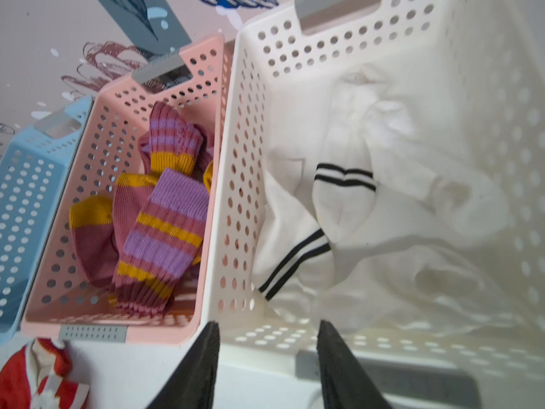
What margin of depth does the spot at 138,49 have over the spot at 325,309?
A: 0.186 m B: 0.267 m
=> A
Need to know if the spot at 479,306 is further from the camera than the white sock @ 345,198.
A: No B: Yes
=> A
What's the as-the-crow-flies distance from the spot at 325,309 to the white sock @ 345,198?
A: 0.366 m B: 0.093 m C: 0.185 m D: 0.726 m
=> B
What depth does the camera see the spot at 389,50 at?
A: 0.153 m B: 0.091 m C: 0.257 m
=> C
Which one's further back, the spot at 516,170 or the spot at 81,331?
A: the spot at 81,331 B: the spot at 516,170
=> A
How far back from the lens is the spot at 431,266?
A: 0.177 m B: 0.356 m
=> A
